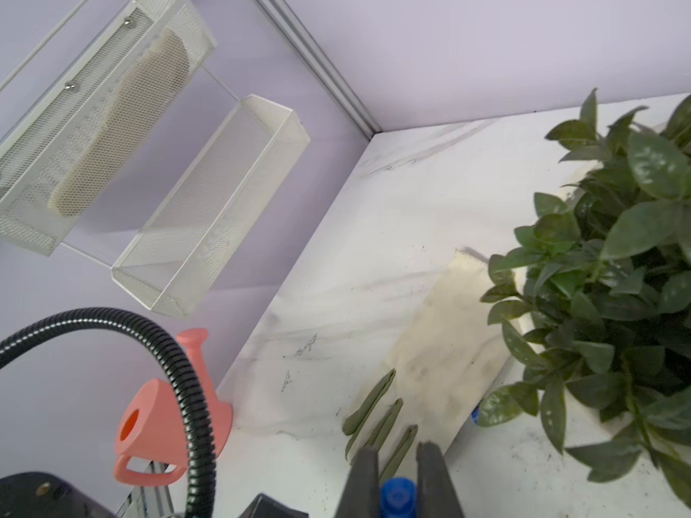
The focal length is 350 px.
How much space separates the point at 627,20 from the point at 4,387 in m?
0.87

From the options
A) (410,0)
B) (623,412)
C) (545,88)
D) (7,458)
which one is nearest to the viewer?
(623,412)

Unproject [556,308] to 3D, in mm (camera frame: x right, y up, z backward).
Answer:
(100, -22, -153)

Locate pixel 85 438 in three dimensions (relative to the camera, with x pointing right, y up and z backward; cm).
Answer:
(-40.0, -26.5, -61.4)

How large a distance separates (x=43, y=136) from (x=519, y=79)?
62.7cm

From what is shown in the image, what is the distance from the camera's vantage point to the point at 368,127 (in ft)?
2.52

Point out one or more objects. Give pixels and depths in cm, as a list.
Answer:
- pink watering can (159, 421): 51.1 cm

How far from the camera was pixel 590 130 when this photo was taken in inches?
5.63

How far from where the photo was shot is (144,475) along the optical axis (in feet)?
1.80

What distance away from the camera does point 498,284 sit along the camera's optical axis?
16.1 centimetres

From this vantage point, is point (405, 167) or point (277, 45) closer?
point (405, 167)

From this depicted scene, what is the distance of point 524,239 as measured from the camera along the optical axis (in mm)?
163

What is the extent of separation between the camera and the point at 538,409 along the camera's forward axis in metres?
0.13

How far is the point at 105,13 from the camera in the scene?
0.53 metres

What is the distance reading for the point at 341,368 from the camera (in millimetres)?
463

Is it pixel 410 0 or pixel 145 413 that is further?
pixel 145 413

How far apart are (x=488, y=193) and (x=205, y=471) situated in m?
0.41

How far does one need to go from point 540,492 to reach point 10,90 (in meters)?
0.70
